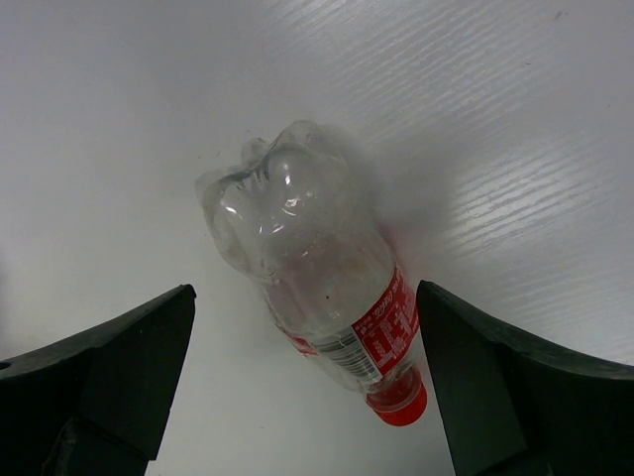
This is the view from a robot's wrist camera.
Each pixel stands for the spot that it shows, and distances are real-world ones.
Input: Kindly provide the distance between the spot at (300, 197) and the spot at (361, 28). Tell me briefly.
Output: roughly 0.079 m
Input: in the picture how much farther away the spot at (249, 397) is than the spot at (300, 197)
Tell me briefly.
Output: Depth difference is 0.121 m.
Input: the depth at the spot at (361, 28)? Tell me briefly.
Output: It's roughly 0.160 m from the lens.
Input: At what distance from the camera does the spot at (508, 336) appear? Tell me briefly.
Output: It's roughly 0.091 m from the lens.
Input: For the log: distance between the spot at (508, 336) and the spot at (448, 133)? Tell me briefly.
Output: It's about 0.106 m.
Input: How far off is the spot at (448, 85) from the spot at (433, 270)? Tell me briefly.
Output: It's about 0.087 m.
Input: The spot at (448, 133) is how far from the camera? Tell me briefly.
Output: Estimated at 0.170 m.
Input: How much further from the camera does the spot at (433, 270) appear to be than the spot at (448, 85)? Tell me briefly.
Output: Something like 0.035 m.
